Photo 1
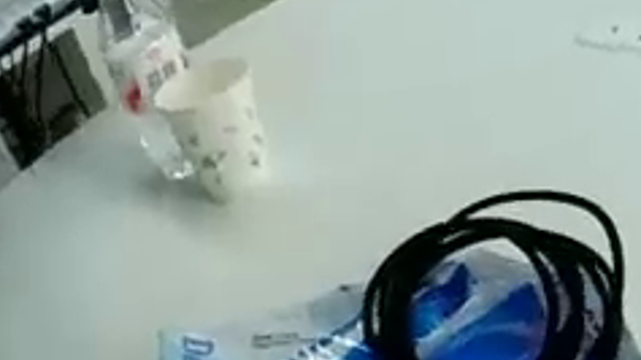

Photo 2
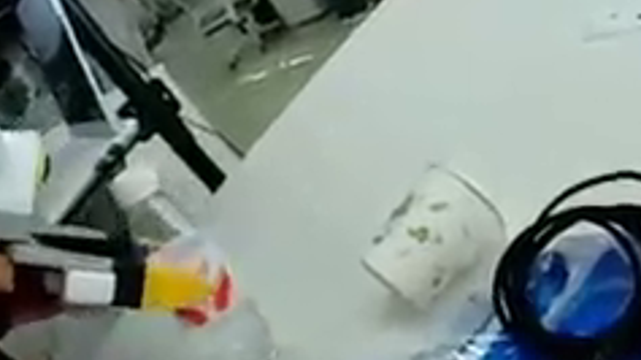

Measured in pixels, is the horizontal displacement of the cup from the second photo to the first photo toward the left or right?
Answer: Left
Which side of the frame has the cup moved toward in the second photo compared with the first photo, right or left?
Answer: Right
